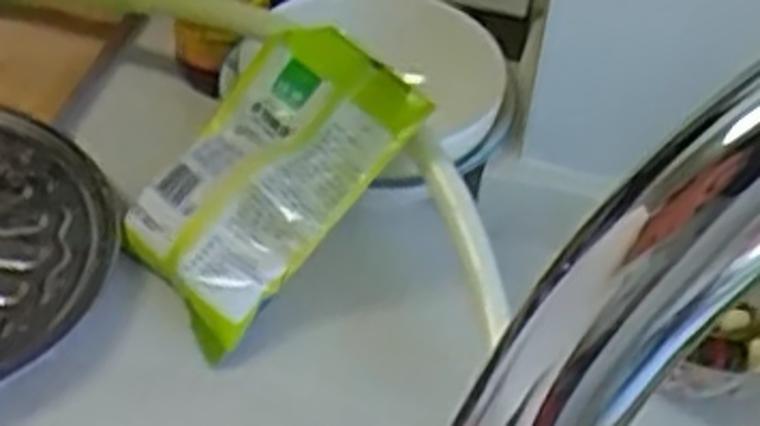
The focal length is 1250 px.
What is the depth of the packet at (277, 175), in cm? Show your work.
Edge pixels: (421, 91), (202, 348)
Real span ≈ 19.1 cm
Span in the image = sqrt((421 - 202)^2 + (348 - 91)^2) = 338 px
Depth = focal length * real span / span in the image = 1250 * 19.1 / 338 = 70.6 cm
